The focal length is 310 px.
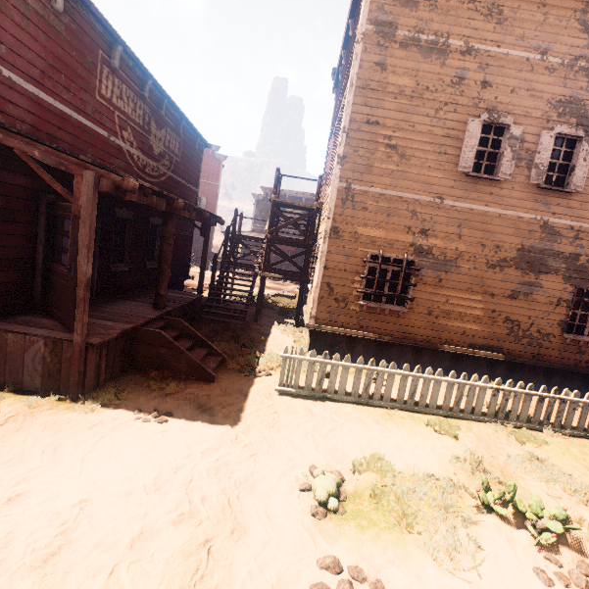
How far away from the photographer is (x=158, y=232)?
11.2 metres

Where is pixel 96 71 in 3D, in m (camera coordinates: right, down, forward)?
(-4.37, -4.94, 6.90)

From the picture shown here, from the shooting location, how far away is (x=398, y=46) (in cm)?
811

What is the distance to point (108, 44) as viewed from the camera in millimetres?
7110

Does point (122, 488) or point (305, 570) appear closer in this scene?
point (305, 570)

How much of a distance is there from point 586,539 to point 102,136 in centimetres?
1121

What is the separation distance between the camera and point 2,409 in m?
4.67

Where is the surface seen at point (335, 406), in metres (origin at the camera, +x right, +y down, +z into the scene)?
(0.85, 2.30, 6.49)

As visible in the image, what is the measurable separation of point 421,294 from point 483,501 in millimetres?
5725

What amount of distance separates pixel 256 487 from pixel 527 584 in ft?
9.89

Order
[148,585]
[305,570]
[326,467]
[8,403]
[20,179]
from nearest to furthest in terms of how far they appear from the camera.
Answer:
[148,585]
[305,570]
[326,467]
[8,403]
[20,179]

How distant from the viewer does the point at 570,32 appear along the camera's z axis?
8.01 metres

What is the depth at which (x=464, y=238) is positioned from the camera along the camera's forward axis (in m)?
8.76

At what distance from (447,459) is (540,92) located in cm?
953

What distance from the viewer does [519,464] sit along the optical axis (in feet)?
17.4

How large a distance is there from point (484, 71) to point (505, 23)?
1238 mm

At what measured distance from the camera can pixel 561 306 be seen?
898 cm

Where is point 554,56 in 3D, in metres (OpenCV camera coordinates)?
(6.81, -6.25, 8.09)

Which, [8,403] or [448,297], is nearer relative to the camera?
[8,403]

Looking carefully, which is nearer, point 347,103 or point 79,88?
point 79,88

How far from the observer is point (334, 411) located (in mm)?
6298

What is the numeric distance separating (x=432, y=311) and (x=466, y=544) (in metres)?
6.30

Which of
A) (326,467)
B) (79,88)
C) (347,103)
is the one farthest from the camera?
(347,103)
